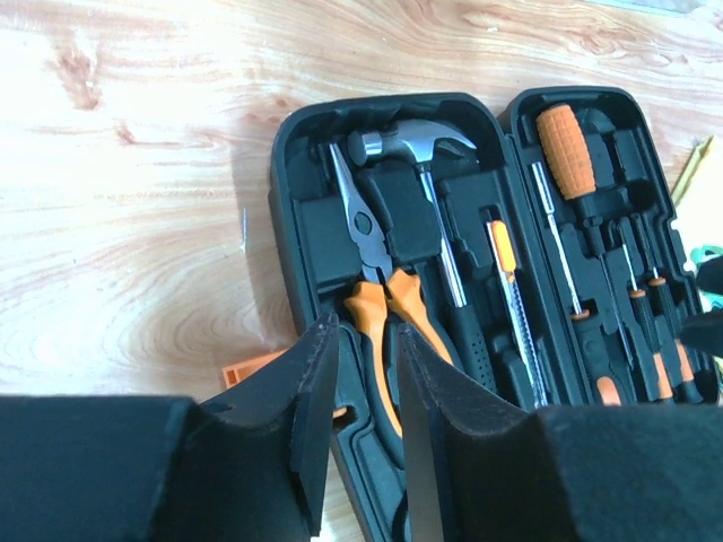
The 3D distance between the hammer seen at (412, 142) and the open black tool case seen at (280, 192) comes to nine centimetres.
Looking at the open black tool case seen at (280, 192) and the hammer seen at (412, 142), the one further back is the hammer.
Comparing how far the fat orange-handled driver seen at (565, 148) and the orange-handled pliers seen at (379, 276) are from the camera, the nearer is the orange-handled pliers.
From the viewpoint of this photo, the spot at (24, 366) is seventeen centimetres away.
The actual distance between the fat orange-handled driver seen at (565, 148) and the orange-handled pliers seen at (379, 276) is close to seventeen centimetres.
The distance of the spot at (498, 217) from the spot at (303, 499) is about twenty-one centimetres.
